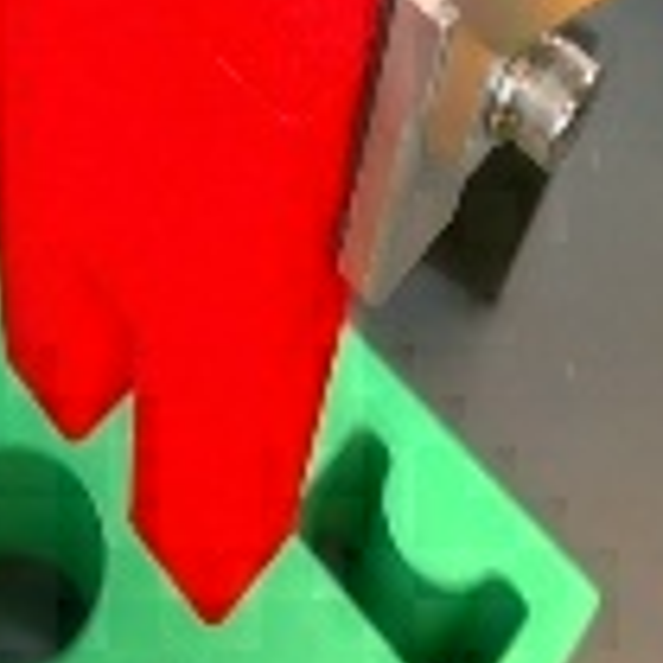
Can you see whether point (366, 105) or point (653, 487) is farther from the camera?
Point (653, 487)

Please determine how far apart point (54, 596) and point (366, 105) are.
22.7 centimeters

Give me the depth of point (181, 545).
18.3 centimeters

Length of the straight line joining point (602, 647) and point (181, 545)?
21.4 centimeters

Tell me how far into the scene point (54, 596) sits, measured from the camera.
31.0 centimeters

